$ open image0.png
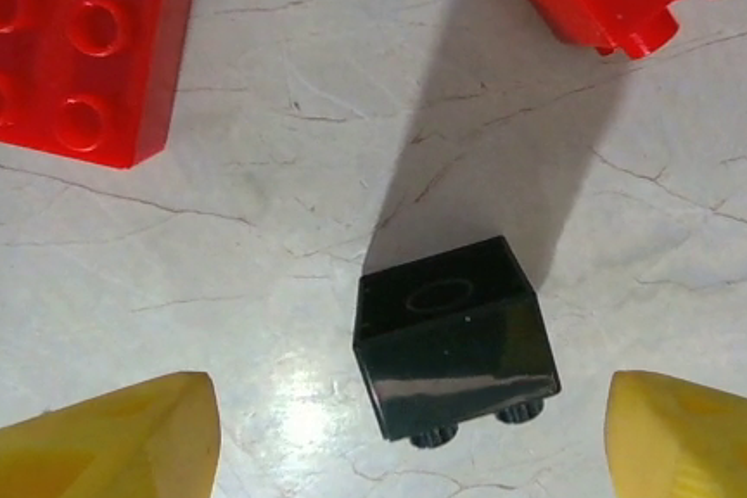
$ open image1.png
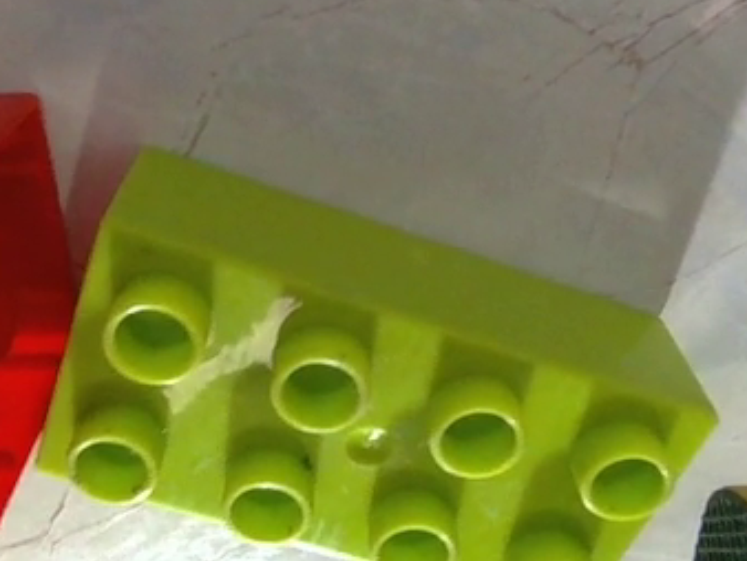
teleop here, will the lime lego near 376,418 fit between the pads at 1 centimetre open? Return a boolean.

false

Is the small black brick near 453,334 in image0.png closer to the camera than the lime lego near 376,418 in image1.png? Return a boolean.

false

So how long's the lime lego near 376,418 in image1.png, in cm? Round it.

6 centimetres

